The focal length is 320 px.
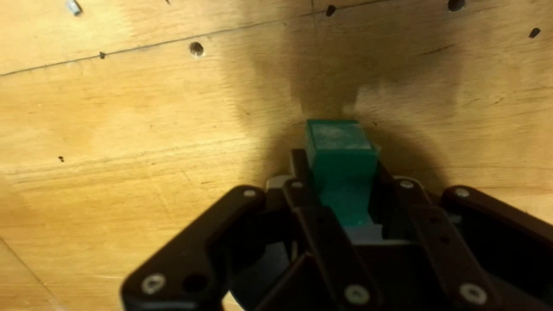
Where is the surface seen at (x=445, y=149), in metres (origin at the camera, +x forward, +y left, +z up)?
(0.220, -0.116, 0.005)

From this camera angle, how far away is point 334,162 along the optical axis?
0.14 metres

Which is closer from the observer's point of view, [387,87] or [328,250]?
[328,250]

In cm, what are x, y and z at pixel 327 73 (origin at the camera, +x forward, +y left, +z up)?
(20.5, -3.3, 5.4)

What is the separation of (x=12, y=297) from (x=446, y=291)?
19.88 inches

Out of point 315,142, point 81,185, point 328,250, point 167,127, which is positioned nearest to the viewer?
point 328,250

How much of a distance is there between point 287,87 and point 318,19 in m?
0.05

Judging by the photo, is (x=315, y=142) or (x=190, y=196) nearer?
(x=315, y=142)

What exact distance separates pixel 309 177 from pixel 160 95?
0.14 m

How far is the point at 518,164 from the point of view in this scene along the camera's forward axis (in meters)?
0.22

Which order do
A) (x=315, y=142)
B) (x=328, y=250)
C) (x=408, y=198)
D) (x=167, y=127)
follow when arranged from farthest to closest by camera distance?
1. (x=167, y=127)
2. (x=315, y=142)
3. (x=408, y=198)
4. (x=328, y=250)

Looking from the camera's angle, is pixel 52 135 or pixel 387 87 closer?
pixel 387 87

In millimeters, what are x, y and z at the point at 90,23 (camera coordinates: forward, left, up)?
(209, 122, 88)

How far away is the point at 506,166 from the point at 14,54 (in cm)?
35.7

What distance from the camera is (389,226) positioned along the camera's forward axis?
13.0 centimetres

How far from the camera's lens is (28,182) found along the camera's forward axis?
29.0 cm

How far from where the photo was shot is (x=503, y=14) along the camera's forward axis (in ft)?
0.58

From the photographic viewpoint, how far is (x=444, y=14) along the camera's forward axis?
18.1 cm

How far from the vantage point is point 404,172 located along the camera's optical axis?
233 millimetres

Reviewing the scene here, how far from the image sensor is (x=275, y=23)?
0.638ft

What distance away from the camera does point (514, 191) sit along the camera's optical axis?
0.23 metres

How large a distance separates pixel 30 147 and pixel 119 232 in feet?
0.35

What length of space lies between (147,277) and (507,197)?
25.2 cm
